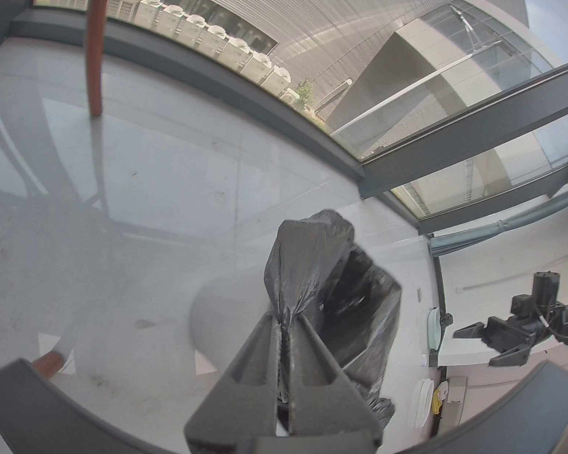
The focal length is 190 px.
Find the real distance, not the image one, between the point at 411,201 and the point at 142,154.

170.8 cm

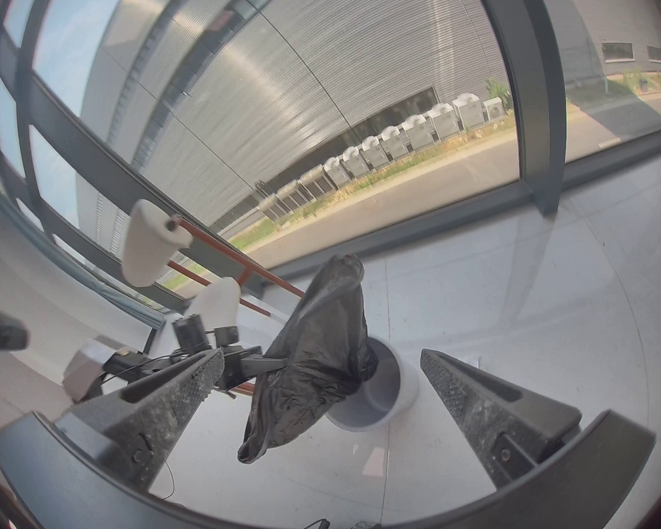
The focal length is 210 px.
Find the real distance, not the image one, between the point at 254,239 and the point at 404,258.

74.2 cm

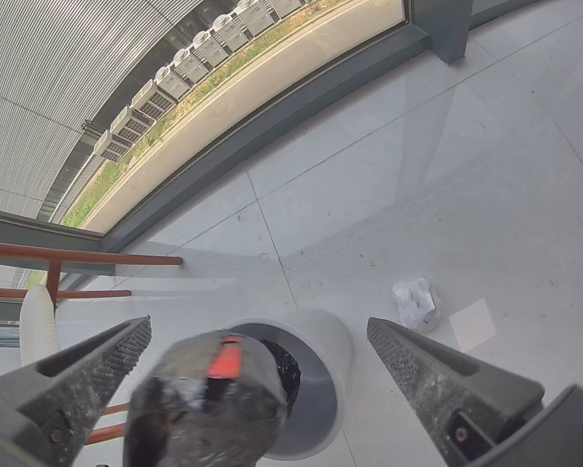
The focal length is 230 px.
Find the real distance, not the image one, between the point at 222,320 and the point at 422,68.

87.7 cm

